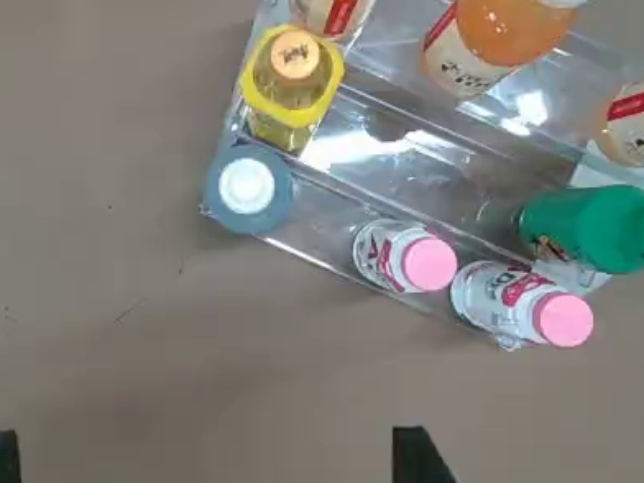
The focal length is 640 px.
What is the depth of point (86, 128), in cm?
68.3
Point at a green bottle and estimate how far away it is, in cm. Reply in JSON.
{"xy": [611, 227], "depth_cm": 43.7}
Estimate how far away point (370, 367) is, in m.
0.67
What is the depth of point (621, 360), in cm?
65.8
